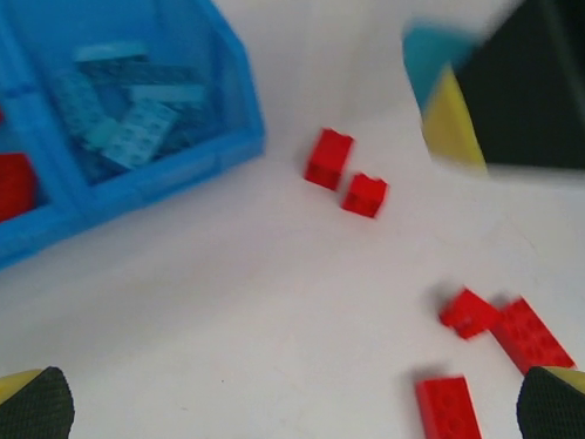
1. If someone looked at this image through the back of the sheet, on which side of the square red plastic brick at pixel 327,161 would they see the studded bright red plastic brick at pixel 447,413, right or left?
left
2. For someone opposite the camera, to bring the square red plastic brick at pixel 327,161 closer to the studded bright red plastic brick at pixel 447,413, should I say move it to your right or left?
left
